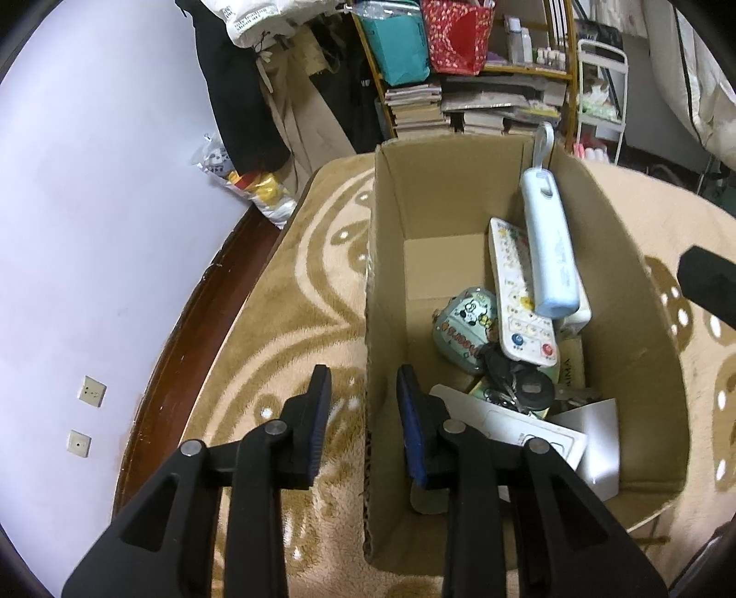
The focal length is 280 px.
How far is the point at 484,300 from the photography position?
0.621ft

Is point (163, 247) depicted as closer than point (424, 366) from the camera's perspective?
No

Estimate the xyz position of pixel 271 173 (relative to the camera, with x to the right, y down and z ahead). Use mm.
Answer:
(-324, -447, 891)

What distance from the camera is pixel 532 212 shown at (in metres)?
0.17

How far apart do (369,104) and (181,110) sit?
69.6 centimetres

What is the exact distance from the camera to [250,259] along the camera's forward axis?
1134mm

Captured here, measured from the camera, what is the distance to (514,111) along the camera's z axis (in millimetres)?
722

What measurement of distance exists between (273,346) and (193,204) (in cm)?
88.8

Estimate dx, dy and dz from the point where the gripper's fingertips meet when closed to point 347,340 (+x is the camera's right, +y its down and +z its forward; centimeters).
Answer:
(-1.4, 0.2, 12.8)

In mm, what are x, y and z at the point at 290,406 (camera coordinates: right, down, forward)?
(-25, 36, 91)

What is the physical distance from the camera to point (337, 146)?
905mm

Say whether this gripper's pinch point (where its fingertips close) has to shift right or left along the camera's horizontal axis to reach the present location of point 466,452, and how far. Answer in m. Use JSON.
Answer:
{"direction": "right", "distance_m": 0.028}

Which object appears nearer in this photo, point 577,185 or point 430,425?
point 430,425

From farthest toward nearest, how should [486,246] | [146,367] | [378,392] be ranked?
[146,367]
[486,246]
[378,392]

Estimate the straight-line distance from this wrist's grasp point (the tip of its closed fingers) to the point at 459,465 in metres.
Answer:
0.07

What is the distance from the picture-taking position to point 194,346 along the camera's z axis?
95.2 cm

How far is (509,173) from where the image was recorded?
193 mm

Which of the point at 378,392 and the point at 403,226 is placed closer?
the point at 378,392

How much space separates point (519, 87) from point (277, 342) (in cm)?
108.8

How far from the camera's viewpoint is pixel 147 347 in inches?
30.80

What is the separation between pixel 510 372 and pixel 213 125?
46.48 inches

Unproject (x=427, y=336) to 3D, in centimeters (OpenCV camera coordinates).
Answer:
(5.0, 2.9, 21.8)

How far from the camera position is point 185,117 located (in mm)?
706

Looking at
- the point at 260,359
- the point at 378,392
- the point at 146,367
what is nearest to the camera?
the point at 378,392

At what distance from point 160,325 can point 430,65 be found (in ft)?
4.14

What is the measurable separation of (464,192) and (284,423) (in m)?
0.22

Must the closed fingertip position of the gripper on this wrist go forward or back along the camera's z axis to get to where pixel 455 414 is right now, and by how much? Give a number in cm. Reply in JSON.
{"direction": "forward", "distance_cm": 2.7}
